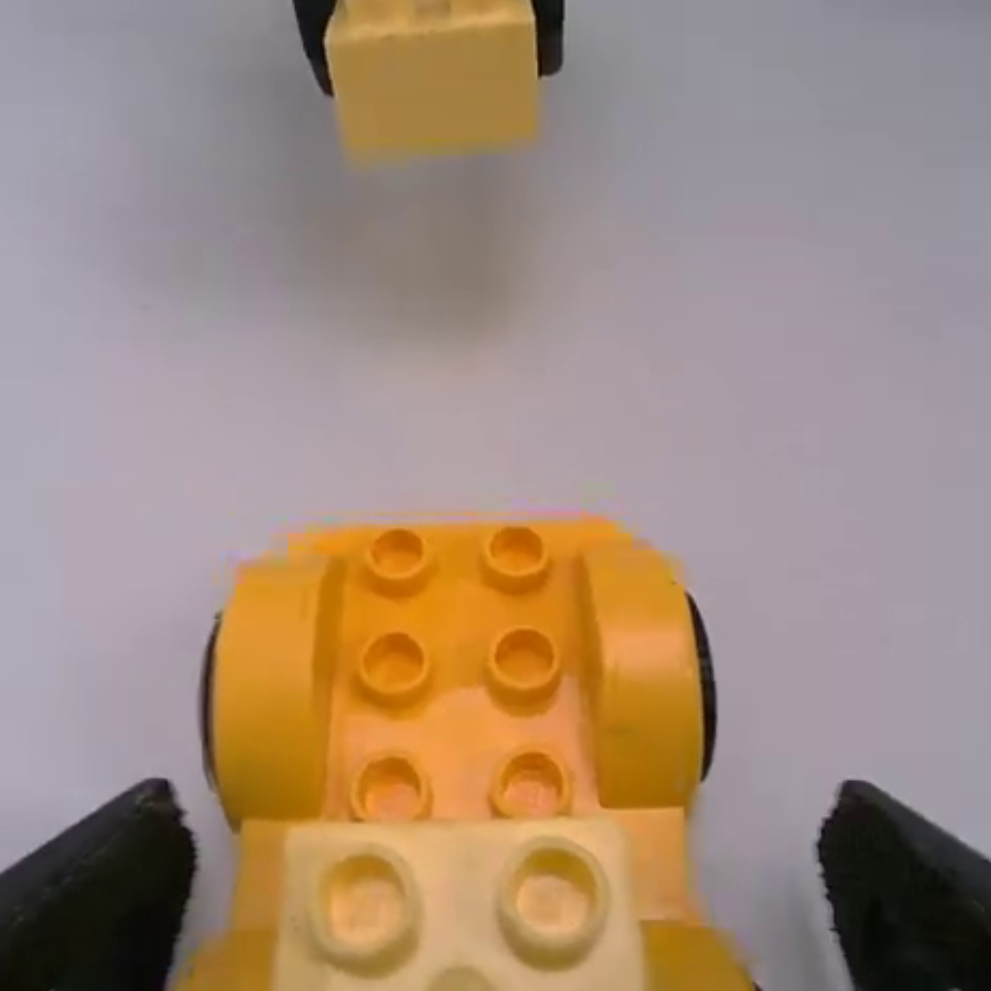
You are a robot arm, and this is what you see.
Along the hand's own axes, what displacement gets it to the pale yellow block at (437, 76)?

0.4 in to the left, 3.1 in up, 2.9 in forward

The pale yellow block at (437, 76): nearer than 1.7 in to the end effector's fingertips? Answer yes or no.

no

